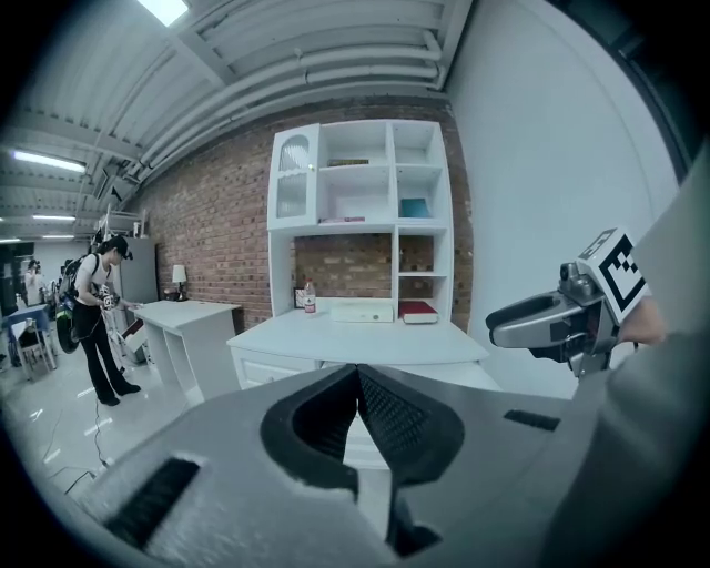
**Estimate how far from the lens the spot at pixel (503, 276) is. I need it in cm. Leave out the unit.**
77.1

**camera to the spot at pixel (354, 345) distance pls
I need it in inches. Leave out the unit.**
23.7

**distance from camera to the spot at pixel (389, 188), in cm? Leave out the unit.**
85.4

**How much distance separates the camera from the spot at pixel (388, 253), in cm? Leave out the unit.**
111.5

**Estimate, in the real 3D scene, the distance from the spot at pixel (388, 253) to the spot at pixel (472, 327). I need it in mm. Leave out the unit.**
834

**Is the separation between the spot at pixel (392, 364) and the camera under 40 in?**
yep

